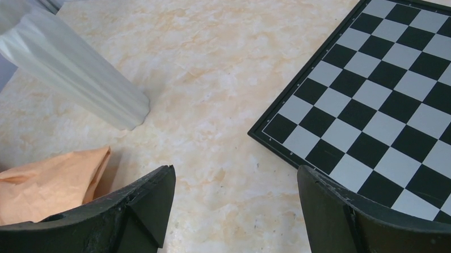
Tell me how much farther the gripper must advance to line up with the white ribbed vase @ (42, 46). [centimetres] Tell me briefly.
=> 18.5cm more.
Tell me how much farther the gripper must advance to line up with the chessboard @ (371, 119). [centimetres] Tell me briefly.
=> 13.6cm more.
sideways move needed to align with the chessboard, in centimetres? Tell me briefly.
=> 17.0cm to the right, more or less.
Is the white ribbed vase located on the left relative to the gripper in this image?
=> yes
